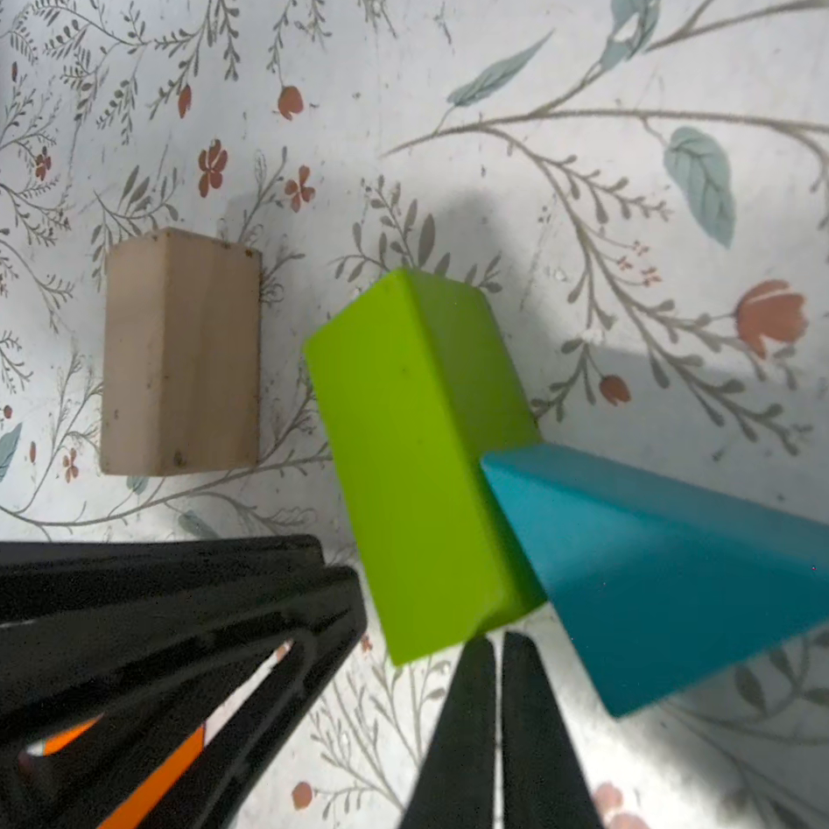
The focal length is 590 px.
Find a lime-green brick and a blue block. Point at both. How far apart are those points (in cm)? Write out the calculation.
Lime-green brick: at (410, 365), depth ≈ 10.5 cm
Blue block: at (684, 577), depth ≈ 7.8 cm
Offset in the image plane ≈ 4.8 cm
Depth offset = 10.5 - 7.8 = 2.7 cm
Distance = sqrt(offset in the image plane^2 + depth offset^2) = sqrt(4.8^2 + 2.7^2) = 5.5 cm
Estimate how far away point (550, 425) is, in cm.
12.2
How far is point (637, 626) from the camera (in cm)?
8.1
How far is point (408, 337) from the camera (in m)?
0.106
